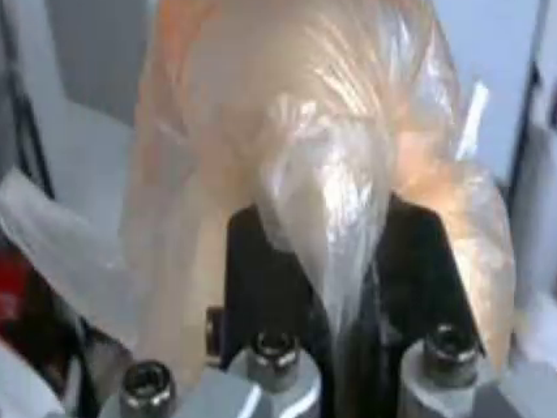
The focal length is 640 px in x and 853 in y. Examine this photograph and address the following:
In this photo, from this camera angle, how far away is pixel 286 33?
13.5cm

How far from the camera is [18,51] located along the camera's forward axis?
8.485 feet

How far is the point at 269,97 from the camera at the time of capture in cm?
13.0

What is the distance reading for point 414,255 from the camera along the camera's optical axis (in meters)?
0.113

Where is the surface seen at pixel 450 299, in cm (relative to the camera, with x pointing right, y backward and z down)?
(2.8, -10.5, 1.1)

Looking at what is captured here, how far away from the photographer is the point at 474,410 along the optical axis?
8.7cm

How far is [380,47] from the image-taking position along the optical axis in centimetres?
13.8

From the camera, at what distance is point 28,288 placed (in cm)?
255.1

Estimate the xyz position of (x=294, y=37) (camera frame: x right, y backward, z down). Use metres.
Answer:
(0.003, -0.135, -0.028)

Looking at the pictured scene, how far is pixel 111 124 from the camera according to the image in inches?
107.79

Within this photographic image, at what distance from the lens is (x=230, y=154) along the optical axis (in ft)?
0.434

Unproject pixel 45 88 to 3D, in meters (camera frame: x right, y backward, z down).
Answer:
(-0.983, -2.645, -0.384)
